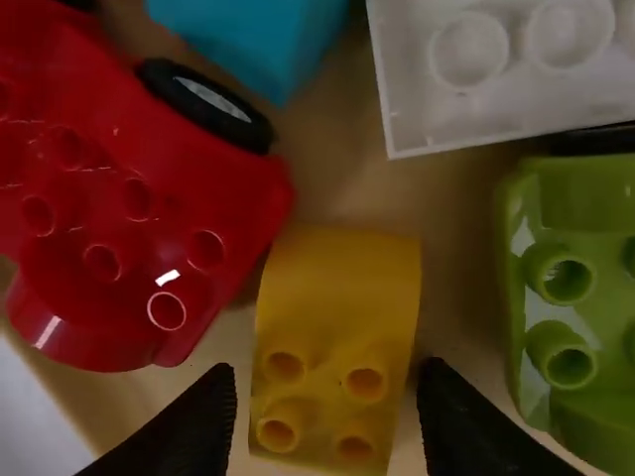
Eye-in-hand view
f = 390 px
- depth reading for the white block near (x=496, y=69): 58 mm
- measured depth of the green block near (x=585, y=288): 64 mm
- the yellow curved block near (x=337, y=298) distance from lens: 75 mm
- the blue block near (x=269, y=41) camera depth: 61 mm
